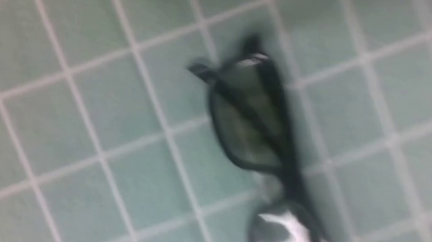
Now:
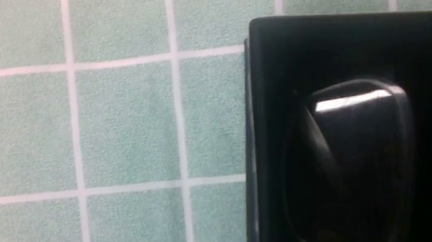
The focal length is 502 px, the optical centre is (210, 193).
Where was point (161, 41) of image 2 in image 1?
out of view
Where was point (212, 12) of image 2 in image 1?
out of view
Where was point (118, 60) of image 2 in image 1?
out of view
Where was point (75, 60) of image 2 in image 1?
out of view
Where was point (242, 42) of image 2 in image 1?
out of view
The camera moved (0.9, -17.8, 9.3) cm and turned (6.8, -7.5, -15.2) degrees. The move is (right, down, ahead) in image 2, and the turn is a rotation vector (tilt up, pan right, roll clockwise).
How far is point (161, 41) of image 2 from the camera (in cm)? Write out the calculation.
Match in image 1: out of view, so can't triangulate
Depth ≈ 17.8 cm
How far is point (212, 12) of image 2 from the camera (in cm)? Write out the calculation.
Match in image 1: out of view, so can't triangulate
Depth ≈ 17.8 cm
